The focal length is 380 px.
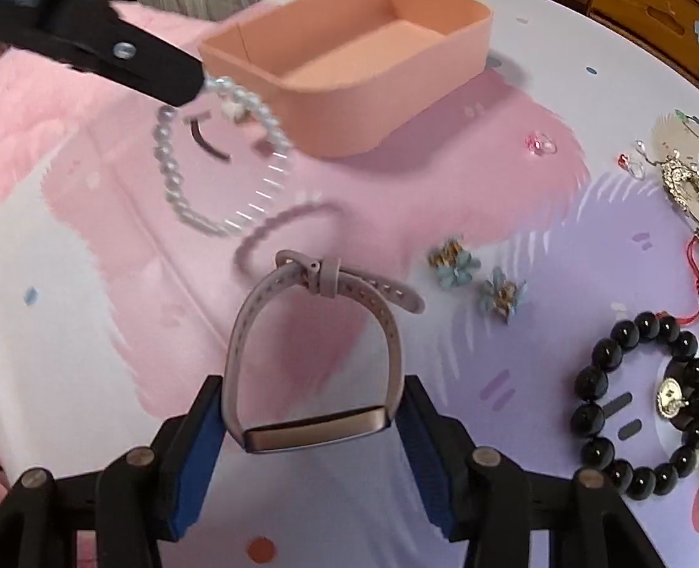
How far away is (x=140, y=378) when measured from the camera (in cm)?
15.8

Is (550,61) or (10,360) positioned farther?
(550,61)

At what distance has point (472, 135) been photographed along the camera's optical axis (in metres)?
0.206

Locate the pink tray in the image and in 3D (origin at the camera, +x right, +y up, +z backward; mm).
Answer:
(360, 63), at (12, 161, -244)

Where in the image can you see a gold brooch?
[693,192]

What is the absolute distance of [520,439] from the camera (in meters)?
0.134

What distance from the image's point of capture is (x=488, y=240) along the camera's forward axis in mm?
175

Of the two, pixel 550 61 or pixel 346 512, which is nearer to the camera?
pixel 346 512

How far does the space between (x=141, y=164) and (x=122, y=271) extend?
0.282 ft

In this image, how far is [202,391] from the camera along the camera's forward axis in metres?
0.100

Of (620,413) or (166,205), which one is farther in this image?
(166,205)

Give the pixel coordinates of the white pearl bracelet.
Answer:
(186, 180)

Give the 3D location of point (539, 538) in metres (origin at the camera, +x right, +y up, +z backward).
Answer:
(0.081, -0.103, -0.115)

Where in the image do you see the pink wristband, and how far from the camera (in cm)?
(317, 353), 15.8 cm

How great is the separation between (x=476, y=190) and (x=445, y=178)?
1.8 centimetres

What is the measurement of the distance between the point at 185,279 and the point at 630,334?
0.217 m

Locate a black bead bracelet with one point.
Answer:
(645, 408)

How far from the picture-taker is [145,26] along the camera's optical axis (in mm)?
634

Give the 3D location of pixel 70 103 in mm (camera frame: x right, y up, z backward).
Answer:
(-533, 359, -526)

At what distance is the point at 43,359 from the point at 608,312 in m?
0.308

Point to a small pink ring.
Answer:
(539, 143)

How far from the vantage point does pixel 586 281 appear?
16.1 cm

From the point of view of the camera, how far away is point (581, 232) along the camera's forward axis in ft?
0.566
